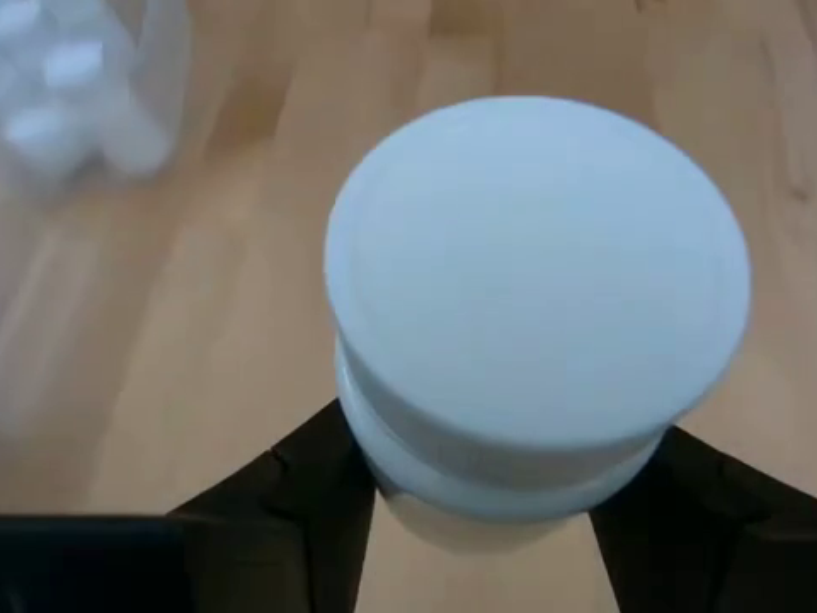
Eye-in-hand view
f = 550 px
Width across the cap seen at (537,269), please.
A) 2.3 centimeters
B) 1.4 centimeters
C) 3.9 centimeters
C

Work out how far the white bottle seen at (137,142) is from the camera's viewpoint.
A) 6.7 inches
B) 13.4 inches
B

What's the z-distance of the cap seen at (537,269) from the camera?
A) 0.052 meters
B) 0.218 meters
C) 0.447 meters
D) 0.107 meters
A

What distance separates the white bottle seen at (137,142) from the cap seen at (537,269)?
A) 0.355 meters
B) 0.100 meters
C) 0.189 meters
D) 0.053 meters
A

